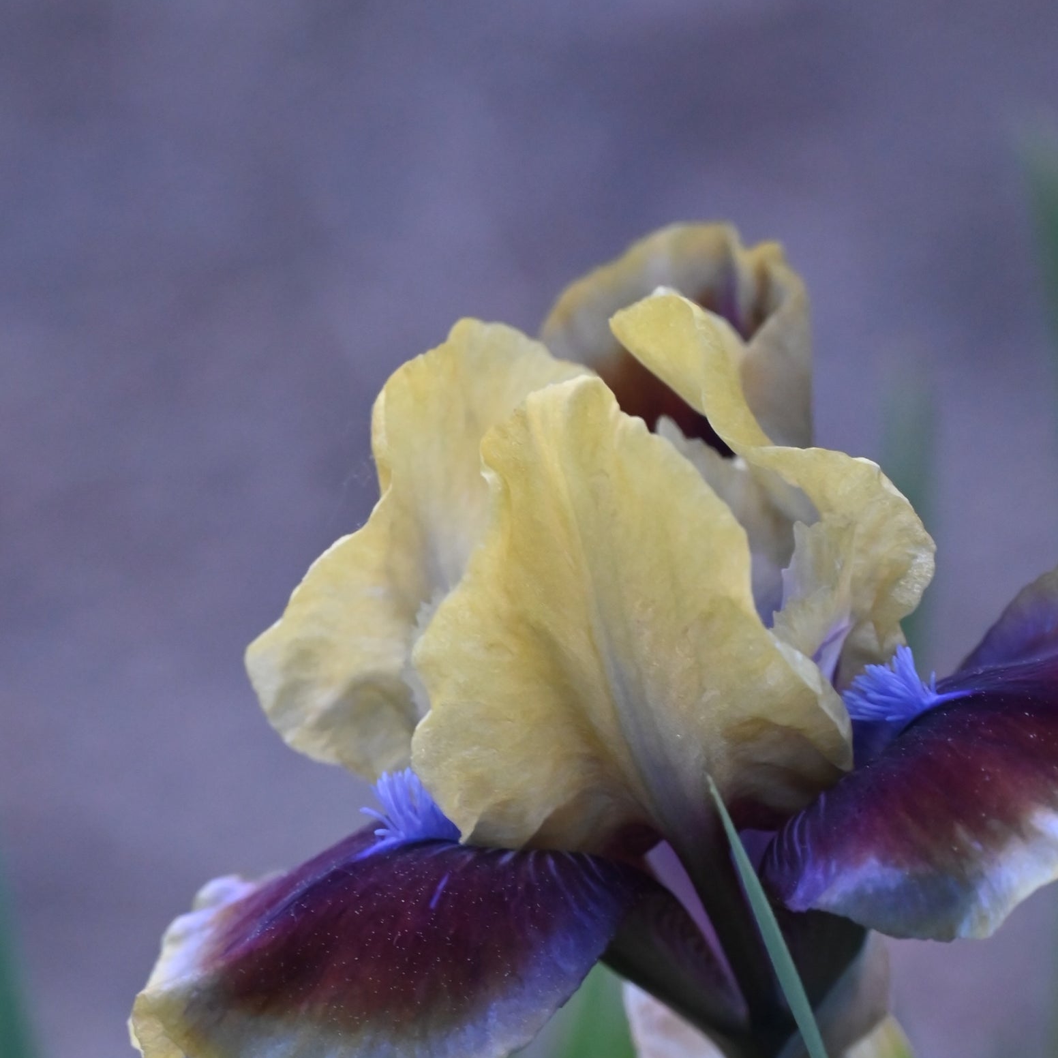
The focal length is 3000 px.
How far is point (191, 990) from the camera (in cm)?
19.6
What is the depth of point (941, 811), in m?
0.19
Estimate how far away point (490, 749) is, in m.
0.20
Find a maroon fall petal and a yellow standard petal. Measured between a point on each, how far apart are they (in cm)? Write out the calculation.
Maroon fall petal: at (380, 969), depth ≈ 19.3 cm
Yellow standard petal: at (609, 649), depth ≈ 19.6 cm
Difference across the image ≈ 2.5 cm
Depth difference = 19.6 - 19.3 = 0.3 cm
Total distance = √(difference across the image² + depth difference²) = √(2.5² + 0.3²) = 2.5 cm
